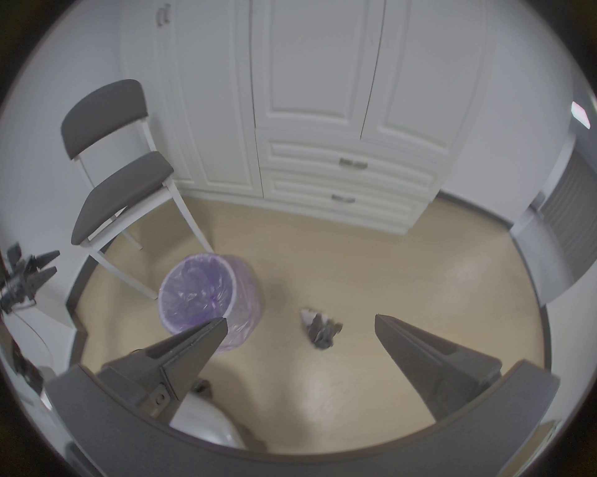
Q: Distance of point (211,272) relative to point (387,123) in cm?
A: 74.5 centimeters
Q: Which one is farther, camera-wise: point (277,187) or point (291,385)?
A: point (277,187)
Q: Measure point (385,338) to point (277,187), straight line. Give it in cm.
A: 76.0 centimeters
